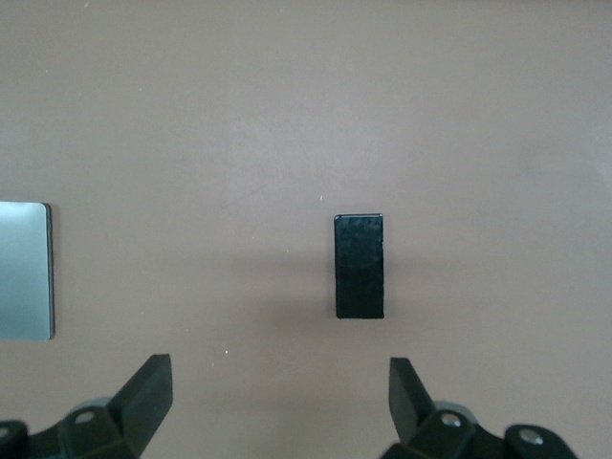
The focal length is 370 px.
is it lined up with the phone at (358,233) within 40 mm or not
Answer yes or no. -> No
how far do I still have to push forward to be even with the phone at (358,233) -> 384 mm
